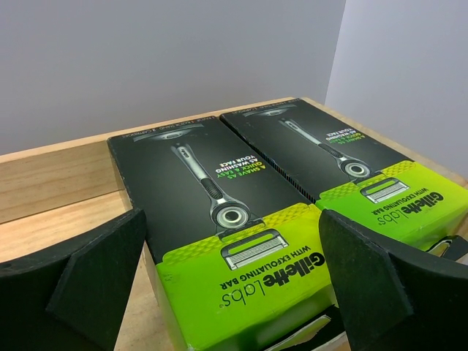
**Question:** What's the range from the camera to the box at (346, 172)? Report lengths in cm.
**Answer:** 20.1

**Question:** To center the gripper on the box at (346, 172), go left or right?
**Answer:** right

